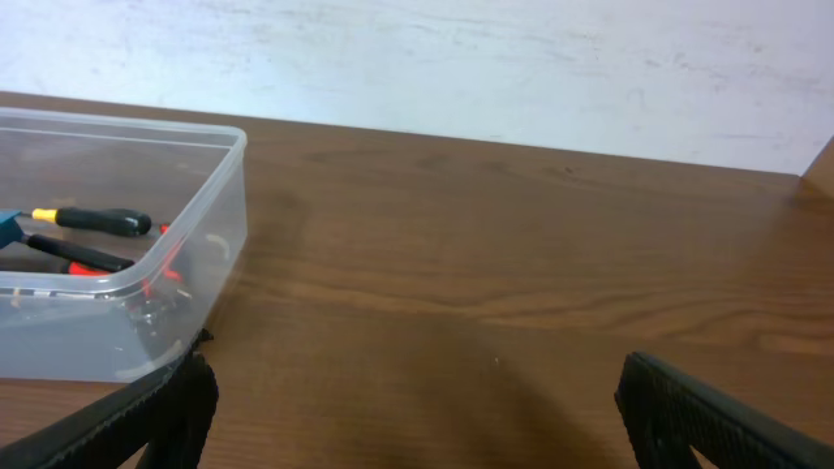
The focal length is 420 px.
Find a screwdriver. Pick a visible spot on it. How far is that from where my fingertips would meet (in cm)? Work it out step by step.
Where the fingertips would meet: at (412, 388), depth ≈ 9.5 cm
Screwdriver: at (123, 222), depth ≈ 35.7 cm
Ahead = object depth - fingertip depth = 35.7 - 9.5 = 26.2 cm
Right of the fingertips ≈ -24.7 cm
Down from the fingertips ≈ -4.4 cm
Straight-line distance = √(ahead² + right² + down²) = √(26.2² + (-24.7)² + (-4.4)²) = 36.3 cm
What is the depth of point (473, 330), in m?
0.315
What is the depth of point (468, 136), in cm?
60.0
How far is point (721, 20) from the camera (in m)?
0.492
